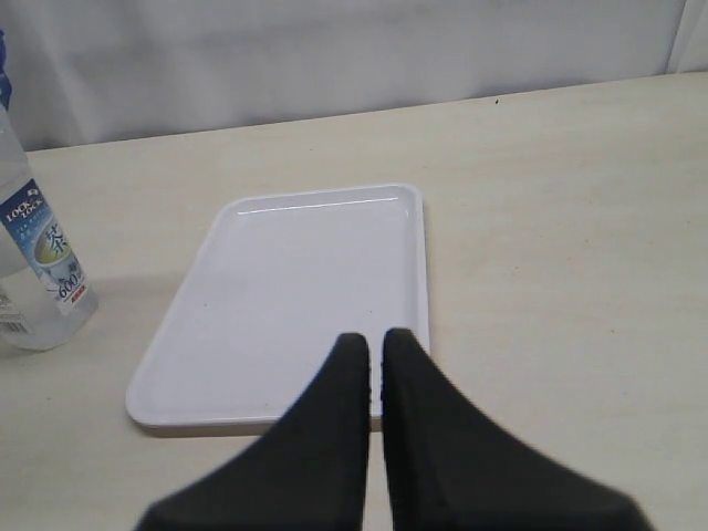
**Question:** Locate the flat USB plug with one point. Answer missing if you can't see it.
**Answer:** missing

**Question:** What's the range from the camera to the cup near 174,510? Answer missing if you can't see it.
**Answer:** missing

